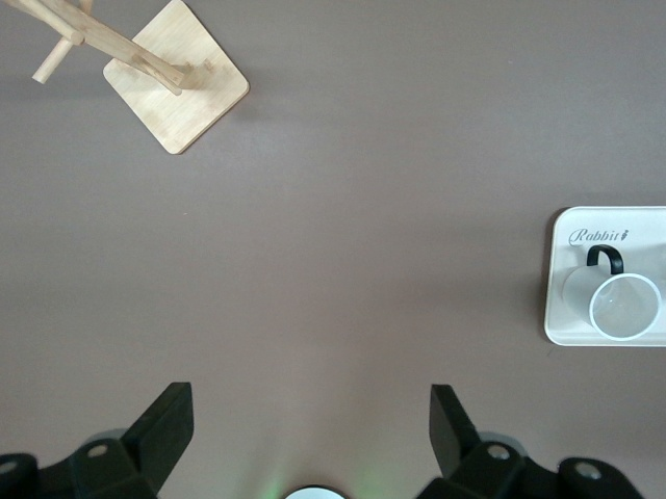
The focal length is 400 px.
Question: From the camera, how far is the point at (487, 424), in mm? A rough figure will do.
Answer: 676 millimeters

Question: Depth to the point at (614, 367), please. Give it in mm. A rough figure will do.
Answer: 649 millimeters

Question: How far is the point at (487, 424) located from the point at (614, 367), in mm? A rough figure will do.
Answer: 224 millimeters

